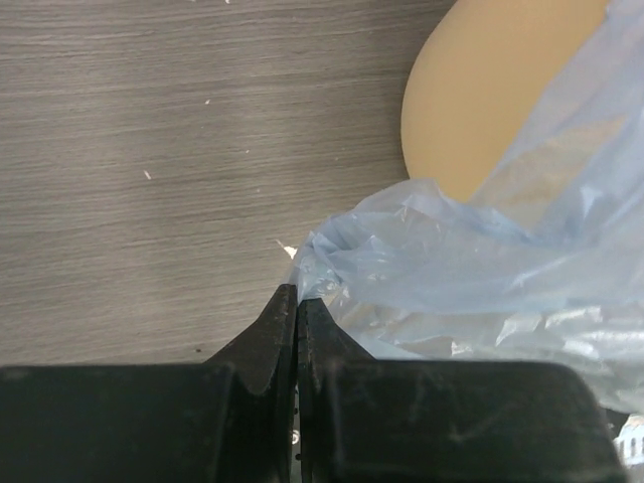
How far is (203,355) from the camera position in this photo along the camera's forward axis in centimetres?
34.0

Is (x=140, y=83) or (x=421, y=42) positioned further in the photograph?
(x=421, y=42)

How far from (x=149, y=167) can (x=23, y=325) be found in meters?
0.15

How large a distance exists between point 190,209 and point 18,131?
0.436 feet

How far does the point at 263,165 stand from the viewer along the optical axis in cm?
32.8

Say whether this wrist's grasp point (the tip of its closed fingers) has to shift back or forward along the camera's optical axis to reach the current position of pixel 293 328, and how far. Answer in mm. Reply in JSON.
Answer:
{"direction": "back", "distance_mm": 43}

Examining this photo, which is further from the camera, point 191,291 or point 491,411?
point 191,291

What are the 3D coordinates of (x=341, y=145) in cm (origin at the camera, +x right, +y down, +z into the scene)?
(1.5, -7.4, 33.5)

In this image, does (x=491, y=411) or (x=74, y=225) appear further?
(x=74, y=225)

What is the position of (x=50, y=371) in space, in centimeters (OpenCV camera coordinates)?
(-2.2, 1.0, 3.3)

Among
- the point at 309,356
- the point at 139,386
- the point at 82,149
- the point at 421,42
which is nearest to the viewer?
the point at 139,386

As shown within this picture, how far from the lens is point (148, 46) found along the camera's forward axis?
12.05 inches

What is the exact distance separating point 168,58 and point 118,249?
0.14m

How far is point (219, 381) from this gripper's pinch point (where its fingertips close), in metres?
0.11

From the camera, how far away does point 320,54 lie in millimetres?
324

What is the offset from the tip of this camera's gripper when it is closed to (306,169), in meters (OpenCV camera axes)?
(-0.003, -0.074, 0.184)

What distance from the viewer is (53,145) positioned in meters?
0.30

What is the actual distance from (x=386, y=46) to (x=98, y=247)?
0.868ft

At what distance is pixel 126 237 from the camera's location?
0.32 metres

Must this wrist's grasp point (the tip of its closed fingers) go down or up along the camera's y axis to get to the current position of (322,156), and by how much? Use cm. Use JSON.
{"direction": "up", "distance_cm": 8.4}

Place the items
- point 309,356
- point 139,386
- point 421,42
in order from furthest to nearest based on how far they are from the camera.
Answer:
point 421,42, point 309,356, point 139,386

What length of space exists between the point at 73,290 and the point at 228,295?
0.382 feet

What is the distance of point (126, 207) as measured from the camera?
0.32 meters

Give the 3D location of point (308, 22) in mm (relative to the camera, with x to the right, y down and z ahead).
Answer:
(-10, -161, 320)

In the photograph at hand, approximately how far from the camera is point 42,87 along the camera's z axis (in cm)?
29.9

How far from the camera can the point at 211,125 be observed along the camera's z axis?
1.046 ft
